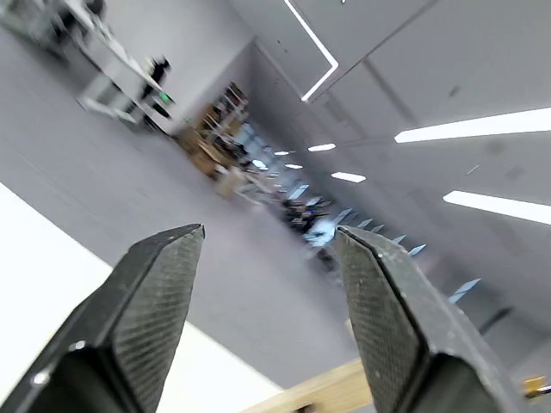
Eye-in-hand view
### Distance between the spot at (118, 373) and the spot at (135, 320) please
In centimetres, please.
Roughly 1.0 cm.

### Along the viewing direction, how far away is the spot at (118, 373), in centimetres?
The depth is 5.3 cm.

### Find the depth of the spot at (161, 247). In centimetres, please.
That's 7.2 cm.

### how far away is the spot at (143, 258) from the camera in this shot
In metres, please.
The spot at (143, 258) sits about 0.069 m away.

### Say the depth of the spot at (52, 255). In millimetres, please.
Approximately 341 mm.

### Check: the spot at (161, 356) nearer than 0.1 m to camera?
yes

